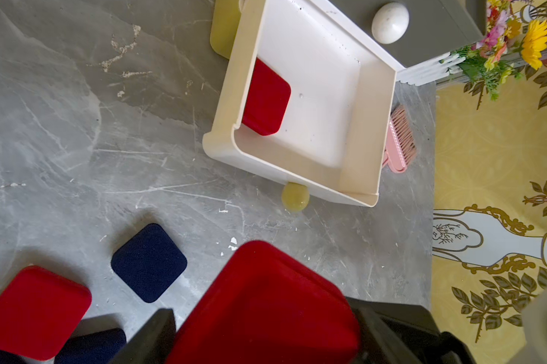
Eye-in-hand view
For the round knob at pixel x=391, y=18 to get to the pale yellow knob at pixel x=295, y=195, it must be dragged across the image to the left.
The vertical direction in the picture that takes the pale yellow knob at pixel x=295, y=195 to the round knob at pixel x=391, y=18 is up.
